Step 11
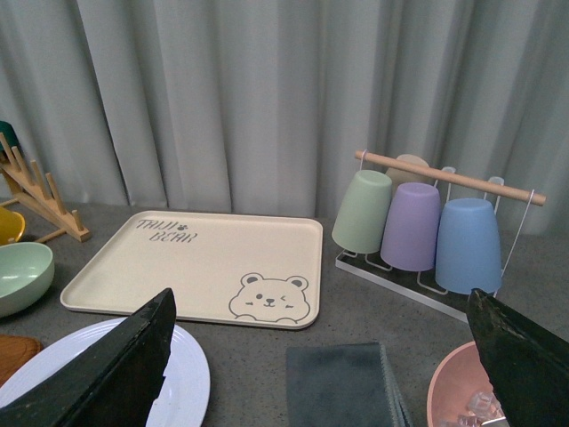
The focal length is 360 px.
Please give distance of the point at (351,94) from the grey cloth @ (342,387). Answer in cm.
45.7 cm
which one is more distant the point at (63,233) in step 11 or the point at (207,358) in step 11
the point at (63,233) in step 11
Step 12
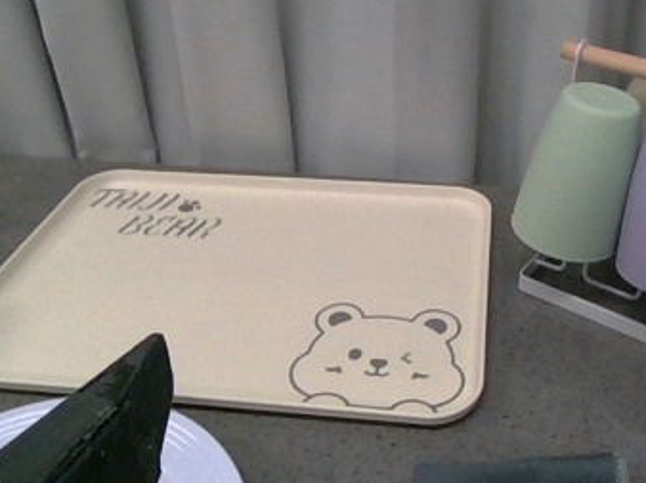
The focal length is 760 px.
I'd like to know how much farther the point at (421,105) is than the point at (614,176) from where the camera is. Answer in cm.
20.6 cm
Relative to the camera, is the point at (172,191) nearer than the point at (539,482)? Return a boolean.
false
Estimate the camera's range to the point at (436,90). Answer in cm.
66.4 cm
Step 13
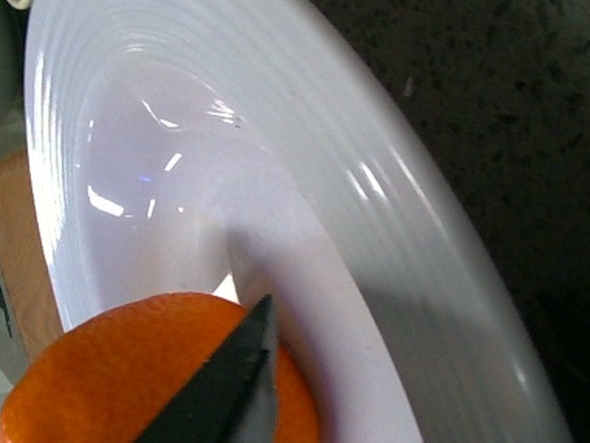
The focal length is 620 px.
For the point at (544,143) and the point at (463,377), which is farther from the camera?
the point at (544,143)
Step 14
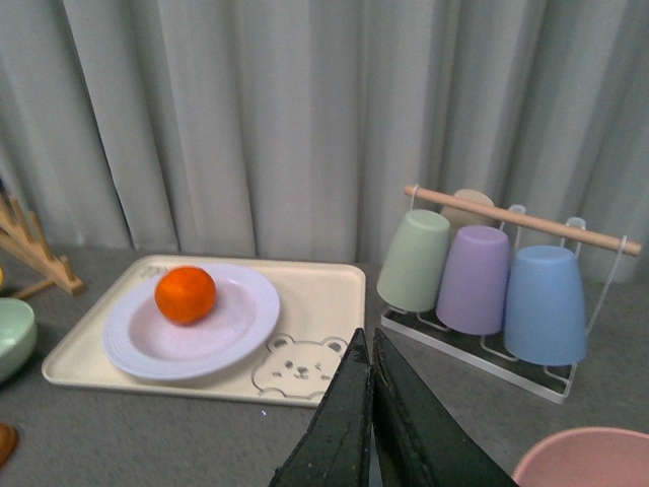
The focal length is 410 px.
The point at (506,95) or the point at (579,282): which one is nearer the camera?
the point at (579,282)
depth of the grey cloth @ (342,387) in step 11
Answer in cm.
38.1 cm
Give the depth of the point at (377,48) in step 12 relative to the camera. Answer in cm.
65.0 cm
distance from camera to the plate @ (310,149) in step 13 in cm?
7.6 cm
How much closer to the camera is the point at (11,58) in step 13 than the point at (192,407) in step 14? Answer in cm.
13.0 cm
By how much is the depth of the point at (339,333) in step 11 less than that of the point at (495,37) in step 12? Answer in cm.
18.7 cm
